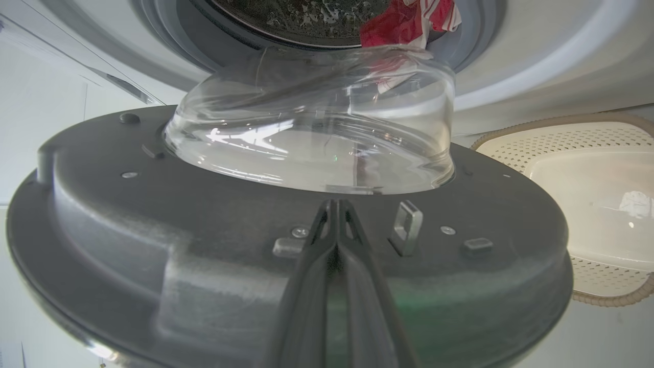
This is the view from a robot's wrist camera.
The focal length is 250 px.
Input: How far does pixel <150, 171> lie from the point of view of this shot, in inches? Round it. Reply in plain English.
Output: Looking through the camera, pixel <150, 171> is about 6 inches away.
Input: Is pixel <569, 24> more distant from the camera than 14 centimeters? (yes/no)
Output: yes
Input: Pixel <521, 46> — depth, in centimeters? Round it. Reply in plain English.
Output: In this image, the depth of pixel <521, 46> is roughly 24 centimeters.
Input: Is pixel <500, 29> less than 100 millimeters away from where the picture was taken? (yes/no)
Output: no
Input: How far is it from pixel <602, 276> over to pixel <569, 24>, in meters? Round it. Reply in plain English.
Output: Taking depth into account, pixel <602, 276> and pixel <569, 24> are 0.39 meters apart.
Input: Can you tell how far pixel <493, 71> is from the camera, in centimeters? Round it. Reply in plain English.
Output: Looking through the camera, pixel <493, 71> is about 29 centimeters away.
